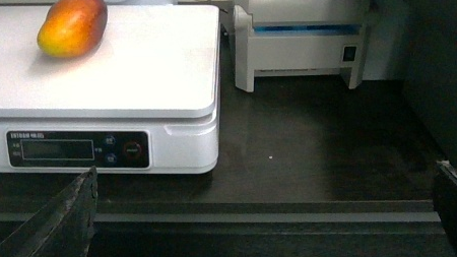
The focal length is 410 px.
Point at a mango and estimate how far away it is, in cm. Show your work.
Position in the image: (73, 24)
Opposite edges: (47, 13), (101, 39)
Span in the image = √((101 - 47)² + (39 - 13)²) = 60 px
True span ≈ 6.2 cm
Distance from the camera = focal length · true span / span in the image = 410 · 6.2 / 60 = 42.4 cm
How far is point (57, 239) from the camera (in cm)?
8.0
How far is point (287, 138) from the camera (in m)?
0.471
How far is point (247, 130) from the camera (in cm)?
48.6
